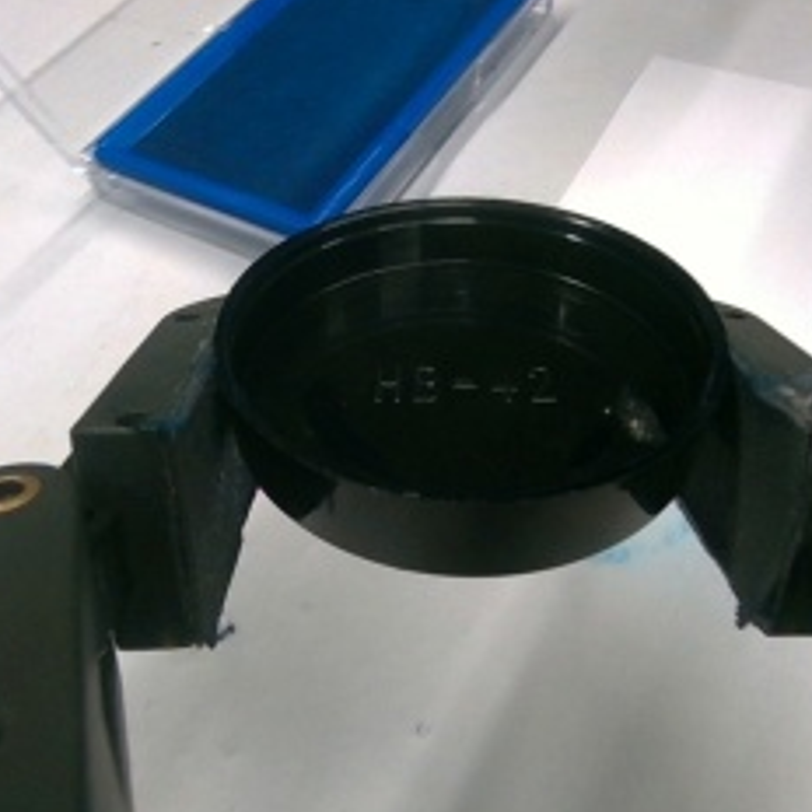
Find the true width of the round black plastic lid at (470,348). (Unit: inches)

2 inches

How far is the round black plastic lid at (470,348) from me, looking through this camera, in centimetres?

9 centimetres

